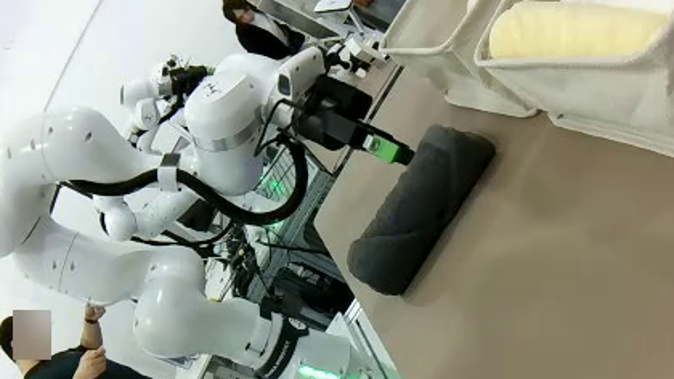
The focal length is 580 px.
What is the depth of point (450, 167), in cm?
64.6
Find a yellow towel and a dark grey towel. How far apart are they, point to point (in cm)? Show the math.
Yellow towel: pixel (533, 29), depth ≈ 44.8 cm
Dark grey towel: pixel (427, 198), depth ≈ 65.9 cm
Gap in the image plane ≈ 14.1 cm
Depth gap = 65.9 − 44.8 = 21.1 cm
Distance = √(gap in the image plane² + depth gap²) = √(14.1² + 21.1²) = 25.4 cm
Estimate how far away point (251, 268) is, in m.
2.257
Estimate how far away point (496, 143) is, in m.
0.676
